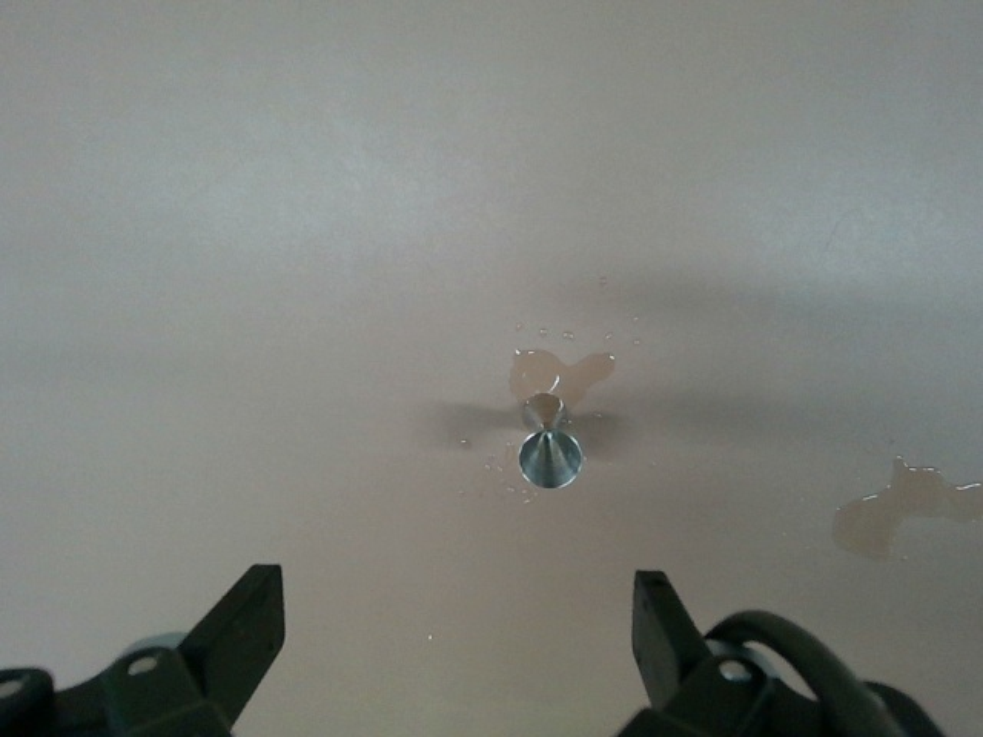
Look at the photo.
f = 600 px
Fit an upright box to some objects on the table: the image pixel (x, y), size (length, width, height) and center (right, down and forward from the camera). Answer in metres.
1. silver metal jigger: [550, 458], [0.047, 0.041, 0.112], [0.048, 0.058, 0.507] m

